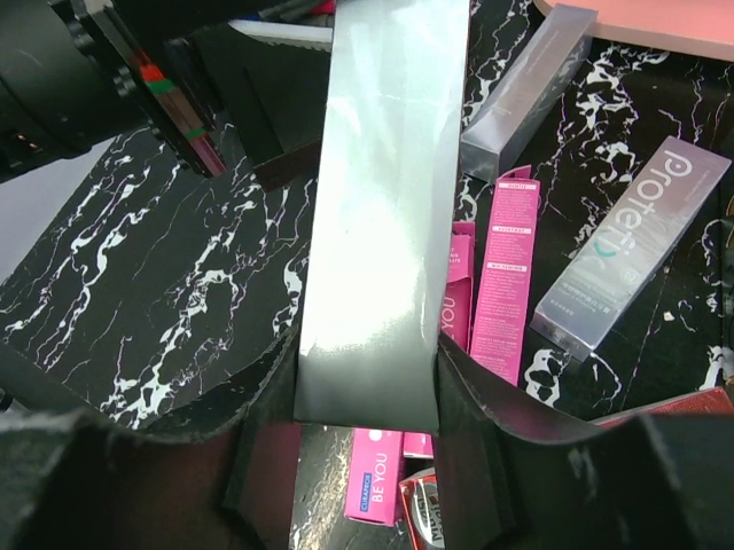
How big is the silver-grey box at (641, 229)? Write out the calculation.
Real size ~ 17.2 cm
Edge pixels: (555, 342), (703, 149)
Size in the image = sqrt((703 - 555)**2 + (342 - 149)**2) = 243 px
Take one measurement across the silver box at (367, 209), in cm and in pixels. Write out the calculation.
Real size ~ 3.7 cm
Edge pixels: (316, 206), (451, 216)
Size in the image = sqrt((451 - 316)**2 + (216 - 206)**2) = 135 px
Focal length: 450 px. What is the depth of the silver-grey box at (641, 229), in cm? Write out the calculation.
Distance = focal length * real size / size in the image = 450 * 17.2 / 243 = 31.9 cm
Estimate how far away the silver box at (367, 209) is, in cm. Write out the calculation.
Distance = focal length * real size / size in the image = 450 * 3.7 / 135 = 12.3 cm
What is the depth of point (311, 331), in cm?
11.9
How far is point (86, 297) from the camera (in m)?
0.448
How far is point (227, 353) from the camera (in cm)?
38.4
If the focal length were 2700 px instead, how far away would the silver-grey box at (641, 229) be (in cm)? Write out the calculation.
Distance = focal length * real size / size in the image = 2700 * 17.2 / 243 = 191.1 cm
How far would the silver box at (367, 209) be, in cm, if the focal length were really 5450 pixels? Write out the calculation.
Distance = focal length * real size / size in the image = 5450 * 3.7 / 135 = 149.4 cm
